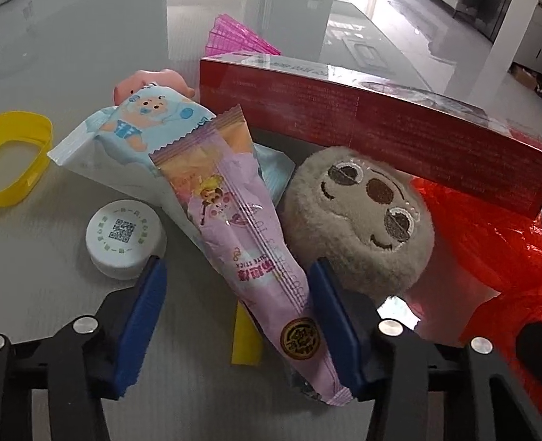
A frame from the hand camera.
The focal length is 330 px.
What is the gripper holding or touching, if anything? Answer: It seems to have the pink and purple wrapper between its dark fingers, though it's not clear whether it is gripping it.
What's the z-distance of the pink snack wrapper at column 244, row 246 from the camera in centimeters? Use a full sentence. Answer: The range from the camera to the pink snack wrapper at column 244, row 246 is 10.8 cm.
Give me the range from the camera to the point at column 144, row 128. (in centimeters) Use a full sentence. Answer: From the lens, the point at column 144, row 128 is about 13.5 cm away.
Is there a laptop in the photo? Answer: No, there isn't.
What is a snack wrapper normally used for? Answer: Packaging and protecting food
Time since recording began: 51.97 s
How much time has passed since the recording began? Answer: 51.97 seconds have passed since the recording began.
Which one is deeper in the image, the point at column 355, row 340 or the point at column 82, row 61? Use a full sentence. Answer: When the point at column 82, row 61 and the point at column 355, row 340 are compared by camera distance, the farther is the point at column 82, row 61.
